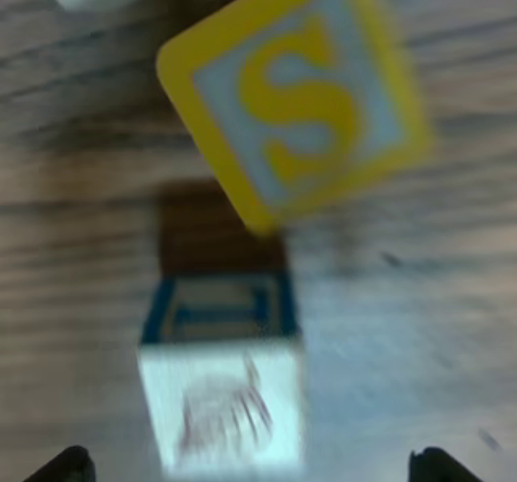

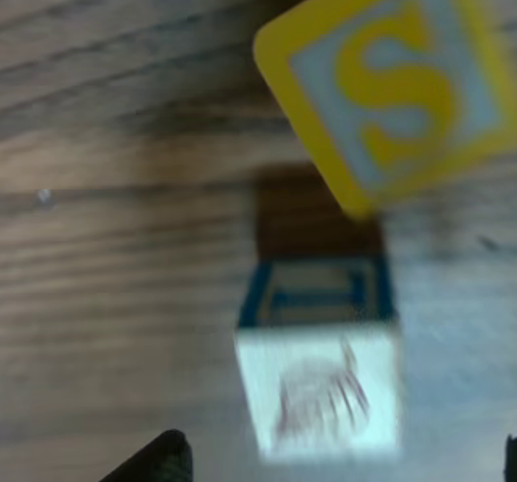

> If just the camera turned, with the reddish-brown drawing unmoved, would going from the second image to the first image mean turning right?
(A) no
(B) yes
B
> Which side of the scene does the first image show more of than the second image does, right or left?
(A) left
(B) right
B
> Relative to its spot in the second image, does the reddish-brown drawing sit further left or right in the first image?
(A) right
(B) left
B
